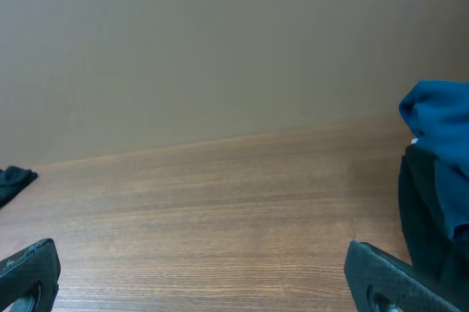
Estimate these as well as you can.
how far forward along the gripper's pointing direction is the fabric near <452, 110> relative to the finger tips
Answer: around 0.204 m
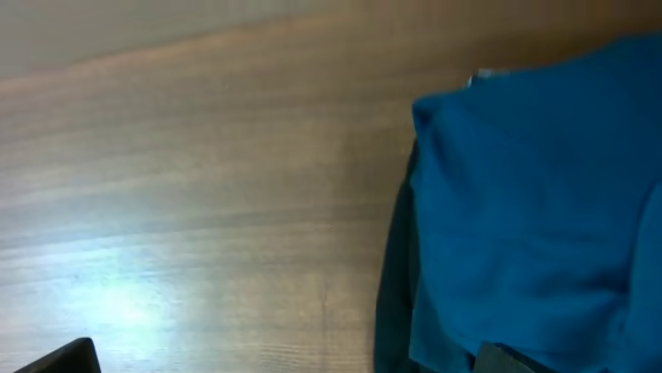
how far forward along the gripper's pointing direction is the blue garment near <549, 170> relative to the finger tips
Answer: around 0.143 m
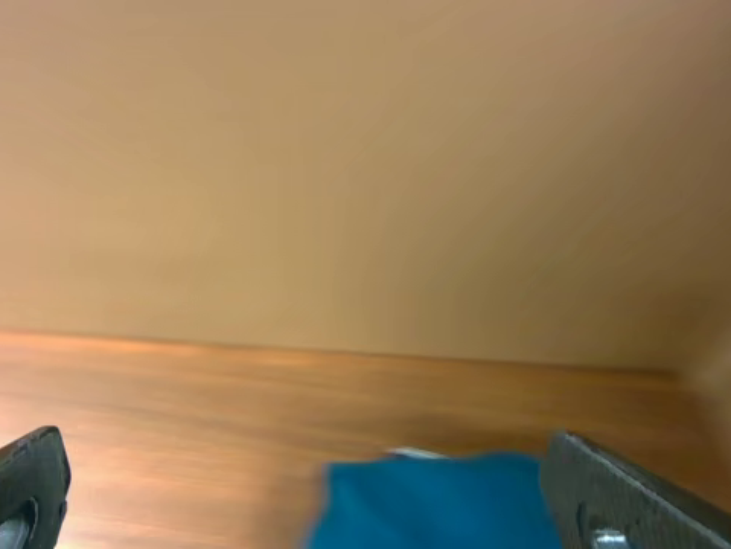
how far forward along the gripper's pointing direction is the blue garment near <407, 504> relative to the finger tips
Answer: around 0.172 m
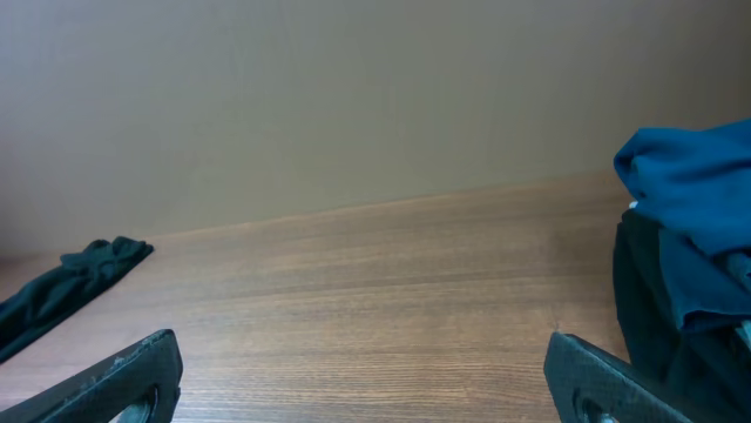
how far forward along the gripper's pointing direction is the fabric near <682, 168> relative to the finger tips
Answer: around 0.203 m
